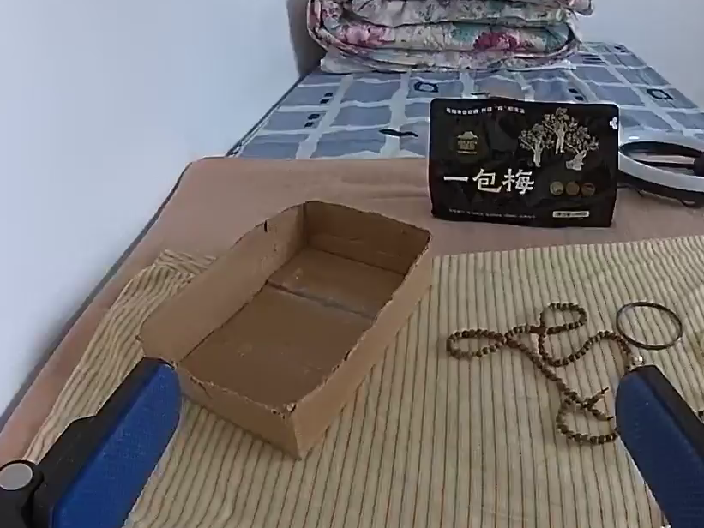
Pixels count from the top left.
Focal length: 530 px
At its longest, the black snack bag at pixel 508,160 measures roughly 229 millimetres.
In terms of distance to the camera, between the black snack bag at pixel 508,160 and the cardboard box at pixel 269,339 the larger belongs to the black snack bag.
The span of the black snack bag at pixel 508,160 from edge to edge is 148 millimetres.
